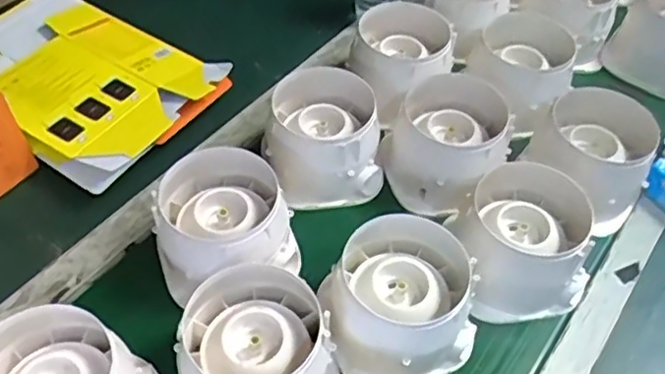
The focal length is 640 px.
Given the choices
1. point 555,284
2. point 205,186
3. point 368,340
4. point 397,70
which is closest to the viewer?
point 368,340

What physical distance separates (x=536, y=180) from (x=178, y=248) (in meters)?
0.356

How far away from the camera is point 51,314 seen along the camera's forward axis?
1.688 feet

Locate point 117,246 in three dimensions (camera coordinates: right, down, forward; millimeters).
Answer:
(-220, 61, 656)

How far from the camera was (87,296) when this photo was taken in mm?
625

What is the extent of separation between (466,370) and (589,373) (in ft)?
0.366

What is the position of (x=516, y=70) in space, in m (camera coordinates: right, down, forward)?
(0.211, -0.133, 0.733)

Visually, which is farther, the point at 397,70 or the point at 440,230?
the point at 397,70

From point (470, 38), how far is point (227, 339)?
484 mm

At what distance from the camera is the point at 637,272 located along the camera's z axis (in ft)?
2.177

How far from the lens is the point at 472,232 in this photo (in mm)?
598

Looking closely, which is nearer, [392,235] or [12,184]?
[392,235]

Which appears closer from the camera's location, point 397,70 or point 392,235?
point 392,235

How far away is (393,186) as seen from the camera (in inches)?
29.01

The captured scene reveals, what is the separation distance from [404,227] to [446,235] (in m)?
0.039

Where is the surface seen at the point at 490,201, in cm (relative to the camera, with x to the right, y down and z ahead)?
(16.8, 1.5, 68.3)

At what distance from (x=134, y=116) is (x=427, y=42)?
379mm

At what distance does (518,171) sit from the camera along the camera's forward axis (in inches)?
25.30

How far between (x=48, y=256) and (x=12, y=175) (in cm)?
10.3

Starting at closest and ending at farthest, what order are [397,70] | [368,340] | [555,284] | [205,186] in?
[368,340] → [555,284] → [205,186] → [397,70]

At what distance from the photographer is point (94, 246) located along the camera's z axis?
65.6cm

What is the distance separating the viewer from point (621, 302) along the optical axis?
0.646 m

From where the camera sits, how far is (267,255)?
60.9cm
